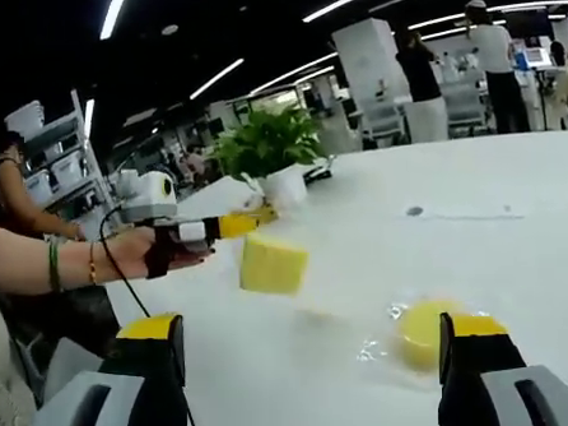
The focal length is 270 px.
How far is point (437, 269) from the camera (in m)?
0.38
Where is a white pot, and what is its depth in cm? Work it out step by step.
Pixel: (285, 188)
Edge pixels: (265, 195), (303, 182)
Apparent size = √((303 - 265)² + (195 - 182)²) = 40 px
Real size ≈ 12.9 cm
Distance = focal length × real size / apparent size = 270 × 12.9 / 40 = 87.1 cm
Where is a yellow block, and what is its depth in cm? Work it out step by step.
Pixel: (274, 264)
Edge pixels: (243, 260), (302, 274)
Apparent size = √((302 - 243)² + (274 - 260)²) = 61 px
Real size ≈ 7.7 cm
Distance = focal length × real size / apparent size = 270 × 7.7 / 61 = 34.1 cm
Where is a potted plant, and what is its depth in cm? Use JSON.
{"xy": [262, 149], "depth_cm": 73.5}
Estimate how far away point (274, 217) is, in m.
0.83
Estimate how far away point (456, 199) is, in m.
0.56
